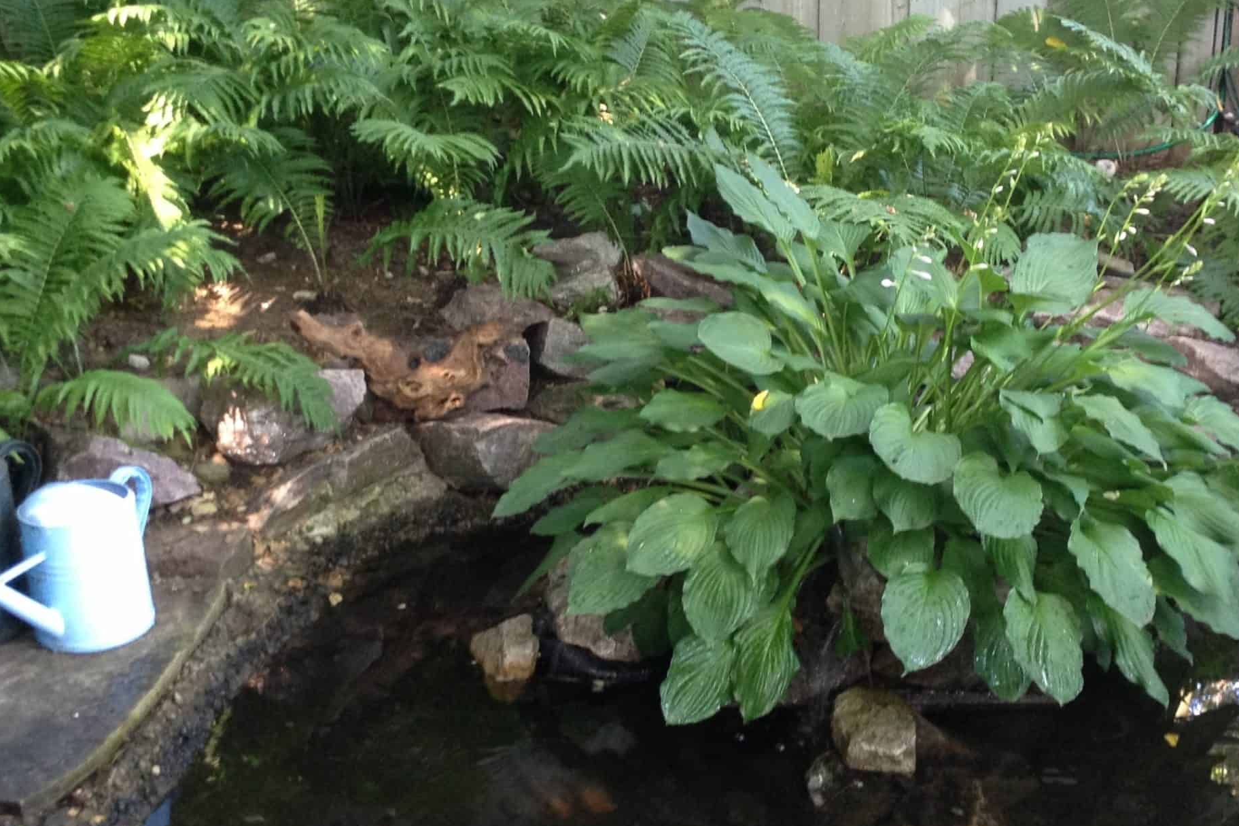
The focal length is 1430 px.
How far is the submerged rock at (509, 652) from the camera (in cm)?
376.6
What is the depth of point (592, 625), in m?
3.750
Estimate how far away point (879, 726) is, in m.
3.352
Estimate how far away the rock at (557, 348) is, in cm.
488.7
